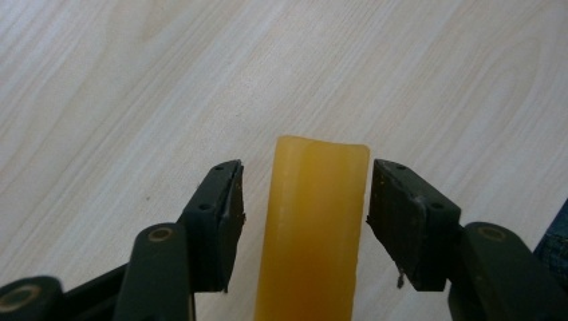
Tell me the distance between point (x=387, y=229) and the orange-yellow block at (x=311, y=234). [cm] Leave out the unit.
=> 2.4
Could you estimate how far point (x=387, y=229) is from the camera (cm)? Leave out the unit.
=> 9.0
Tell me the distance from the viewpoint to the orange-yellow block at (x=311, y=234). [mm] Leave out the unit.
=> 97
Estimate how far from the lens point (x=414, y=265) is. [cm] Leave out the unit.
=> 7.4
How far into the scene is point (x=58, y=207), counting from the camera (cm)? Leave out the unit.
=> 15.4
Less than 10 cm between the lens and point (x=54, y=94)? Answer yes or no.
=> No.
